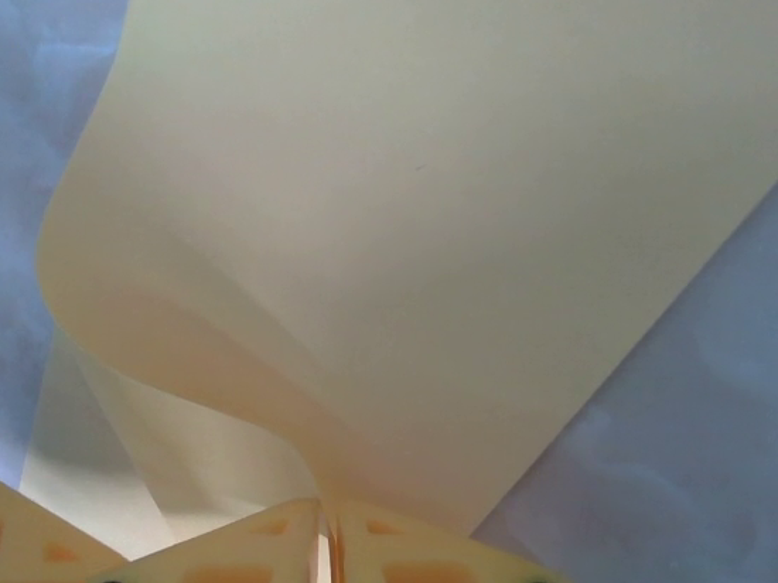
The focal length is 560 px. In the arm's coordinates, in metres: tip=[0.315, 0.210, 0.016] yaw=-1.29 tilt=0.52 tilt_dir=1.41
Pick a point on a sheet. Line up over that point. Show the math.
Sheet: at (439, 224)
Going straight down, the gripper lands at: (342, 509)
Error right in the picture ≈ 0.014 m
Error up in the picture ≈ 0.050 m
Picture right, in the arm's axes = (cos(yaw), sin(yaw)) = (cos(-1.29), sin(-1.29)) = (0.277, -0.961)
Picture up, in the arm's axes = (-sin(yaw), cos(yaw)) = (0.961, 0.277)
Move = error right × picture right + error up × picture up = 0.014 × (0.277, -0.961) + 0.050 × (0.961, 0.277) = (0.052, 0.000) m
Goal = tip + move = (0.315, 0.210) + (0.052, 0.000) = (0.367, 0.210) m
Length of the move = √(0.052² + 0.000²) = 0.052 m
Lined up before the move (within 0.02 m)? 0.052 ≥ 0.02, so no
